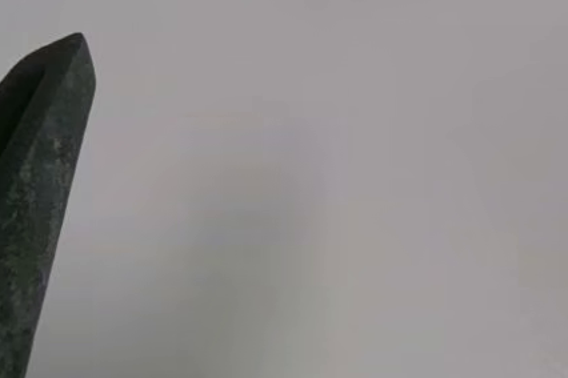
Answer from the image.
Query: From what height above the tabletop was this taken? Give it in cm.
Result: 25.5 cm
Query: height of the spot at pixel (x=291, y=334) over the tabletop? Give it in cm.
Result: 0.0 cm
